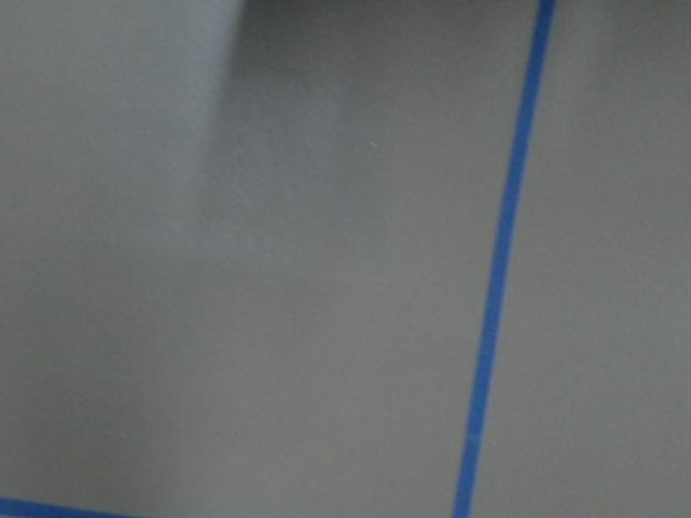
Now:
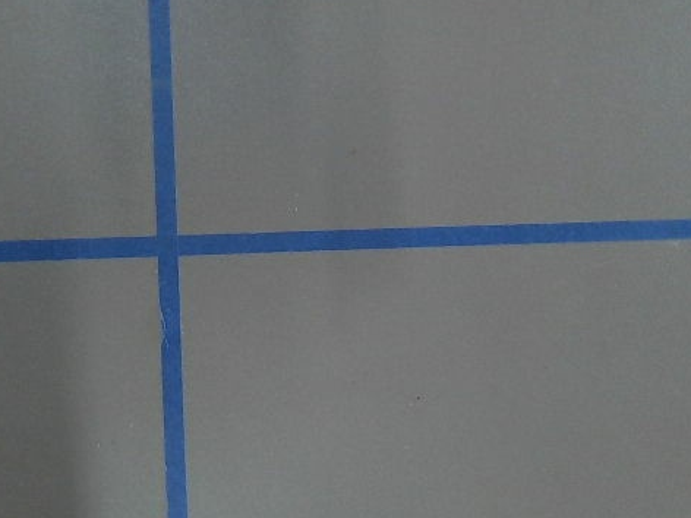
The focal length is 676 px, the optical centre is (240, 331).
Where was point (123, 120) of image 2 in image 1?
[436, 462]
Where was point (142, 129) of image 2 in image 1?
[450, 472]
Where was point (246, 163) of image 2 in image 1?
[528, 514]
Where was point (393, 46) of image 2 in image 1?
[659, 439]
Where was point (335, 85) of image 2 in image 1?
[609, 463]
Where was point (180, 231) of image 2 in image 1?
out of view
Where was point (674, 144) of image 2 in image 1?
out of view
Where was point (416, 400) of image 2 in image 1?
out of view
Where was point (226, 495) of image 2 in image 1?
out of view
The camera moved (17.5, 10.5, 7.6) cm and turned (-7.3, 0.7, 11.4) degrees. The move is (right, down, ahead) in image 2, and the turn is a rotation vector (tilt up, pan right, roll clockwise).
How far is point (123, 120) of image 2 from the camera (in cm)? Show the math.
In image 1: (436, 462)
Lens distortion: small
Corrected for the turn = (436, 462) rotated by (7.3, -0.7, -11.4) degrees = (438, 335)
Disparity in x = 438 - 123 = 315 px
Pixels from centre = 438 - 240 = 198 px
Depth = (focal length × move right - pixels from centre × move ahead) / disparity = (676 × 17.5 - 198 × 7.6) / 315 = (11830 - 1504.8) / 315 = 10325.2 / 315 = 32.8 cm
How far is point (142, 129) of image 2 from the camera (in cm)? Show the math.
In image 1: (450, 472)
Lens distortion: small
Corrected for the turn = (450, 472) rotated by (7.3, -0.7, -11.4) degrees = (453, 342)
Disparity in x = 453 - 142 = 311 px
Pixels from centre = 453 - 240 = 213 px
Depth = (focal length × move right - pixels from centre × move ahead) / disparity = (676 × 17.5 - 213 × 7.6) / 311 = (11830 - 1618.8) / 311 = 10211.2 / 311 = 32.8 cm
